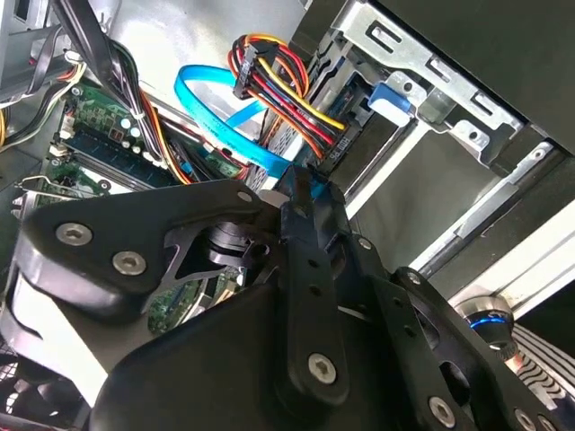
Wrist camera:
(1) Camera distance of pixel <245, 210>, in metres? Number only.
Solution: 0.105
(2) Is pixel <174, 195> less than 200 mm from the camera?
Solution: Yes
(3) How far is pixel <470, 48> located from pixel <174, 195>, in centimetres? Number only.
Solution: 10.3
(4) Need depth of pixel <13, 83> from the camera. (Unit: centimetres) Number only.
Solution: 20.0
